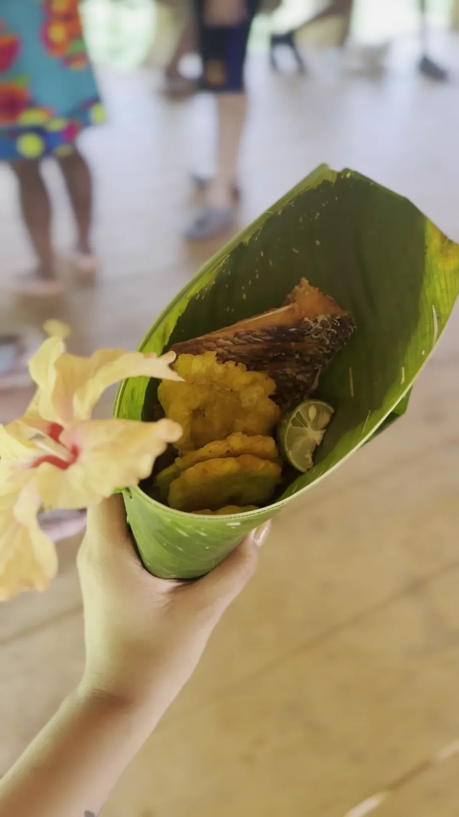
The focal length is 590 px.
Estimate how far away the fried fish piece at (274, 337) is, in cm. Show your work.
Edges: (181, 342), (286, 412)
Real size ≈ 8.0 cm
Size in the image = √((286 - 181)² + (412 - 342)²) = 126 px
Depth = focal length · real size / size in the image = 590 · 8.0 / 126 = 37.5 cm
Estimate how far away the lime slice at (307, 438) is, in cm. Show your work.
Edges: (321, 400), (294, 469)
Real size ≈ 4.7 cm
Size in the image = √((321 - 294)² + (469 - 400)²) = 74 px
Depth = focal length · real size / size in the image = 590 · 4.7 / 74 = 37.5 cm
